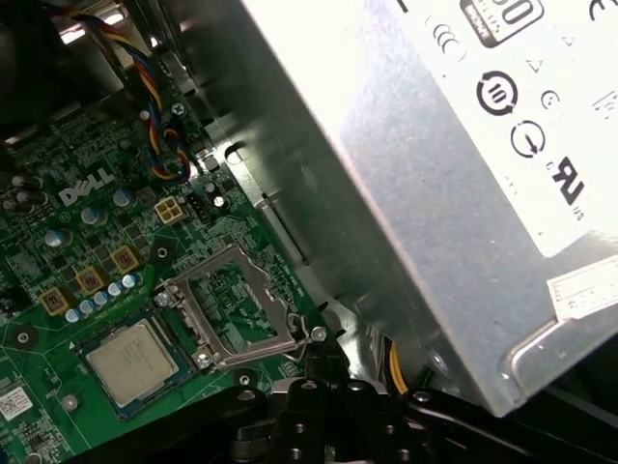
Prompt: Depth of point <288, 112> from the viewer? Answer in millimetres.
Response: 65 millimetres

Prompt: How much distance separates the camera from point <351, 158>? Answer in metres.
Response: 0.054 metres

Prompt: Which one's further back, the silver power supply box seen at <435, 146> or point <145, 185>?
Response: point <145, 185>

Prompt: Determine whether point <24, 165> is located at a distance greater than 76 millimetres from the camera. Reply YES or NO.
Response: YES

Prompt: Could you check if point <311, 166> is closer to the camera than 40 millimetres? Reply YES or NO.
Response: NO

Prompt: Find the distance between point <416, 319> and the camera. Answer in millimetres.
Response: 66 millimetres

